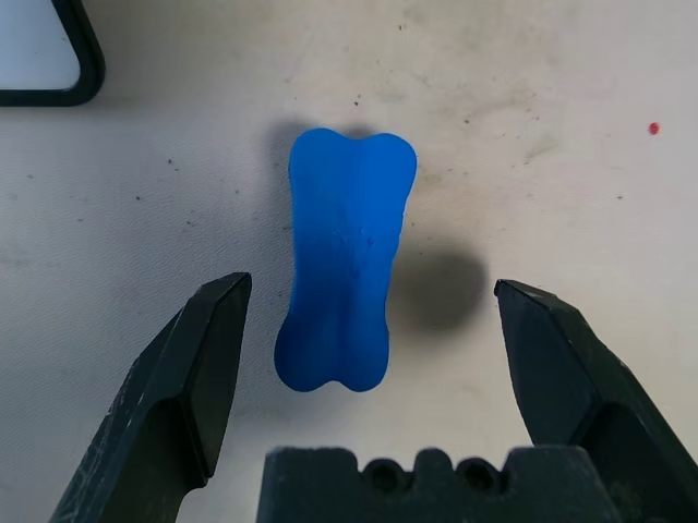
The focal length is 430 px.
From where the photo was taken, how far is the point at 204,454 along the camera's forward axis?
0.08 meters

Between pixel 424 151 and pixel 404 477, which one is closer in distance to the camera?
pixel 404 477

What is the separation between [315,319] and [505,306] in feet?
0.17

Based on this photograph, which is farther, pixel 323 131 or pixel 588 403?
pixel 323 131

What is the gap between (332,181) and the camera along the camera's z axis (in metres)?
0.12

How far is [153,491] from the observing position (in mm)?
71

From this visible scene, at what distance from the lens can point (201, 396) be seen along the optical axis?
0.08 metres

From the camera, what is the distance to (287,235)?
137 mm

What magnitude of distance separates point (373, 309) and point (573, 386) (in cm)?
5.2

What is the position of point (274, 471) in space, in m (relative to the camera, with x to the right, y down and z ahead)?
(-0.010, 0.030, 0.061)

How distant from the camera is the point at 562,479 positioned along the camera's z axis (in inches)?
2.36

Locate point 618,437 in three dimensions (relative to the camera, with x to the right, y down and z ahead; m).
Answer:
(0.049, 0.031, 0.075)

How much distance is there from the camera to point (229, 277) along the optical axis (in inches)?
4.57

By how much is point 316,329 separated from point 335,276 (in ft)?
0.05

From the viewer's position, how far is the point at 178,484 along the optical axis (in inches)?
3.17

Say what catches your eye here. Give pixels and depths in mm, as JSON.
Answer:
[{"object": "blue eraser", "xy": [343, 267], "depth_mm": 117}]

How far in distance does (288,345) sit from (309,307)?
0.01 meters
